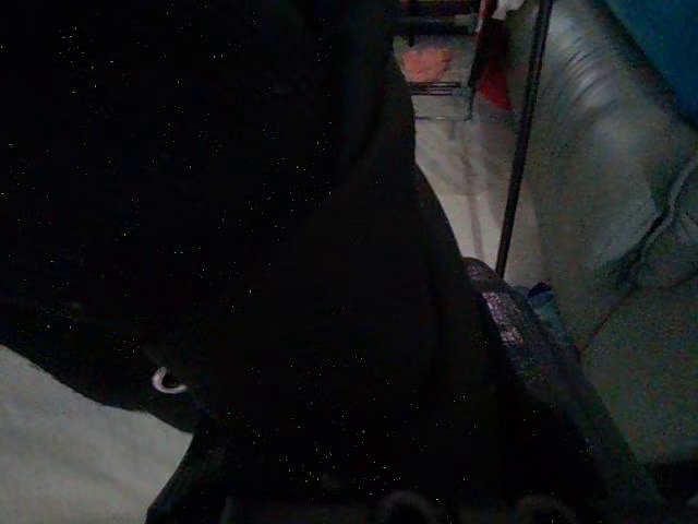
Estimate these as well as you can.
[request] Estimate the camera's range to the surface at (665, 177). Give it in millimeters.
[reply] 433 millimeters.
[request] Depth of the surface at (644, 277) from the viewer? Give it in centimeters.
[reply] 47.8 centimeters.
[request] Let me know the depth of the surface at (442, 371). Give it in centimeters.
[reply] 6.0 centimeters.
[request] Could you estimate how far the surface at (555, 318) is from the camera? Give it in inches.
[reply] 28.9 inches.
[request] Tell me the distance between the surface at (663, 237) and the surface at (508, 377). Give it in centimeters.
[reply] 46.9 centimeters.
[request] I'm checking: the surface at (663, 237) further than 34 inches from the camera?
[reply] No.
